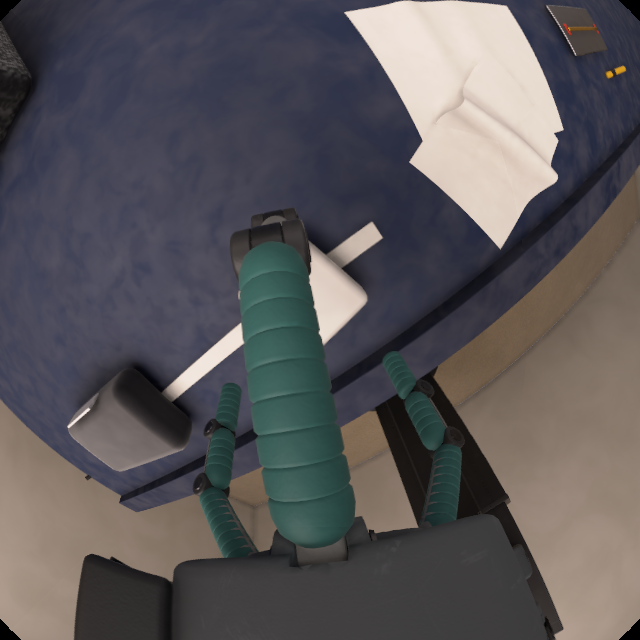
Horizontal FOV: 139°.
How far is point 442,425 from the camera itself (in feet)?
0.429

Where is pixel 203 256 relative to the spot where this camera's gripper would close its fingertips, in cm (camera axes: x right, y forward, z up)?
(-10.0, 5.7, 7.2)

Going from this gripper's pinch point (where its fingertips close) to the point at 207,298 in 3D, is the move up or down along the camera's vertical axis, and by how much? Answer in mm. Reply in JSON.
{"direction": "up", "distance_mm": 32}

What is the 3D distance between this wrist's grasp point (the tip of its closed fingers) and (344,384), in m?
0.147

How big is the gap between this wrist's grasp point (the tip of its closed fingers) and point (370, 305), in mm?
126

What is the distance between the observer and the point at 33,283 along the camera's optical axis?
0.659 ft

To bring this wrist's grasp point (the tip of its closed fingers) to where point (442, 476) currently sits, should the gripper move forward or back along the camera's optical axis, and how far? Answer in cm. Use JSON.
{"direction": "back", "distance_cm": 7.6}

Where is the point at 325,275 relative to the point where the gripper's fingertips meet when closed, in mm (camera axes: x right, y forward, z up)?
(16, 51, 49)

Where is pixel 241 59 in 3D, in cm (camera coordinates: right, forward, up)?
(-7.0, 14.6, 23.3)

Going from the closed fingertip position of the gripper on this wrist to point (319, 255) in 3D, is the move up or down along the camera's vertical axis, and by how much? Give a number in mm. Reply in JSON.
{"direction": "up", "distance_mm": 65}

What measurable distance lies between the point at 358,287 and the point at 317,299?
0.040 metres

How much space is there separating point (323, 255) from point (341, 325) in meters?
0.070

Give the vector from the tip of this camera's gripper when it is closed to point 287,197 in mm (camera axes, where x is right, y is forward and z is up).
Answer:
(-17, 42, 120)

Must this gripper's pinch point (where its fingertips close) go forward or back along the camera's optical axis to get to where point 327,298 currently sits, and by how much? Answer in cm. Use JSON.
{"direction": "forward", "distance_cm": 6.1}

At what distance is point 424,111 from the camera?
7.32 inches

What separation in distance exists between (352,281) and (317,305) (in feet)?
0.128

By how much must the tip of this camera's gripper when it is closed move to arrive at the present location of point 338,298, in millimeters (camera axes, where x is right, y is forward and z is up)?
(28, 63, 30)

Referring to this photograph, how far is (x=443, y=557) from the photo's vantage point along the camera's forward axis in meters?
0.028

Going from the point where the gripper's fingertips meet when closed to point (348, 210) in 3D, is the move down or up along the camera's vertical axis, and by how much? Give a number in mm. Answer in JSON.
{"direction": "up", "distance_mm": 112}

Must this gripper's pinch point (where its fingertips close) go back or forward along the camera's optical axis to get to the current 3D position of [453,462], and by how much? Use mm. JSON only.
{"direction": "back", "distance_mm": 69}
